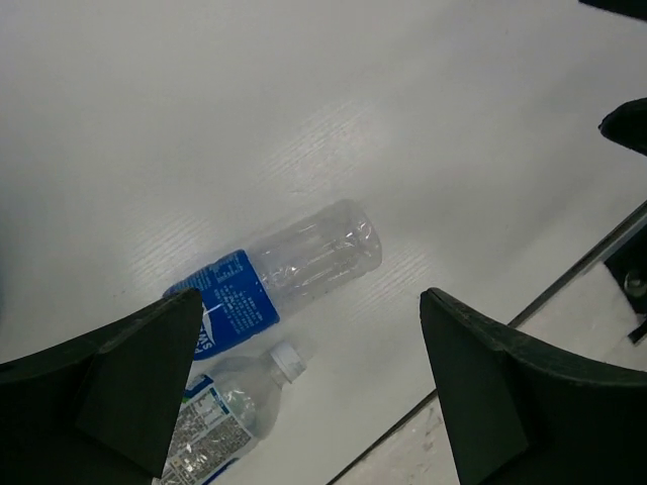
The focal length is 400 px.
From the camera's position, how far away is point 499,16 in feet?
1.32

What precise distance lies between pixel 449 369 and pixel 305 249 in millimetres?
243

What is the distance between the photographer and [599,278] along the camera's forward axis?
1.359ft

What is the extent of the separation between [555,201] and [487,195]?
3.14 inches

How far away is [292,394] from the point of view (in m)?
0.34

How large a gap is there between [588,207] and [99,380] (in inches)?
18.57

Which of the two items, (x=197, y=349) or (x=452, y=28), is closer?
(x=197, y=349)

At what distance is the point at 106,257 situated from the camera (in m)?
0.32

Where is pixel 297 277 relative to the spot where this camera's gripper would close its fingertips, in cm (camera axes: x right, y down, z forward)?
(-1.9, 0.9, 19.9)

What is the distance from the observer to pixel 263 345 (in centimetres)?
34.0

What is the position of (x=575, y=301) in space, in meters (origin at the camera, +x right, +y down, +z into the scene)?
(0.259, 0.055, 0.407)

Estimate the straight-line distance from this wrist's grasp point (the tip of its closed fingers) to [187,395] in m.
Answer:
0.18

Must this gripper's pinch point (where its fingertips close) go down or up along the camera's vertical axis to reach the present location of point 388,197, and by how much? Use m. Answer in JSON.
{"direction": "up", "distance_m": 0.063}

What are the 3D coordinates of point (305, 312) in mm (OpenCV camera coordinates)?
(-18, 57, 349)

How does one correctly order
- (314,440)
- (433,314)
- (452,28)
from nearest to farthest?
(433,314)
(314,440)
(452,28)

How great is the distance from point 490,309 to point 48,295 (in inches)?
15.33

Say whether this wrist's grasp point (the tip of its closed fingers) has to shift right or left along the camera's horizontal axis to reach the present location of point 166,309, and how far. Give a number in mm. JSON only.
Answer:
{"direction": "left", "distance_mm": 42}

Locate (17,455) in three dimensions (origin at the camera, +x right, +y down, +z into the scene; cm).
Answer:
(-5.0, 3.3, 6.3)

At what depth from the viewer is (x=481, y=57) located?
1.295 ft

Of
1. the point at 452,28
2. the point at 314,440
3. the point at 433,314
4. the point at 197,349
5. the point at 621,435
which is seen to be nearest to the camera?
the point at 621,435

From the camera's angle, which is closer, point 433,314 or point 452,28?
point 433,314

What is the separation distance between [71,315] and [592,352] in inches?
19.42

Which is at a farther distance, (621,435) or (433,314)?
(433,314)

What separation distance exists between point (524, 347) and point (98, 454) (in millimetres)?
95

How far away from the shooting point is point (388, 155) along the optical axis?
37.0 cm

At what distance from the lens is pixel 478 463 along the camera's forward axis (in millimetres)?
95

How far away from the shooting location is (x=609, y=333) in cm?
41.4
